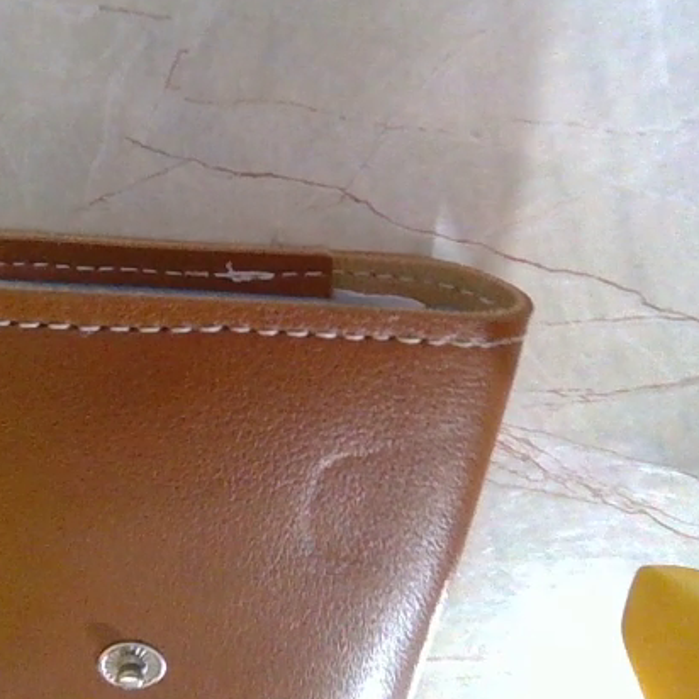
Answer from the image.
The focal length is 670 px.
Aim at the wallet image vertical direction = Up.
lateral and vertical TCP move to the metal snap = Left 2 cm and down 1 cm.
the wallet lateral side vs the fingertips = Left.
the metal snap distance from viewpoint = 9 cm.
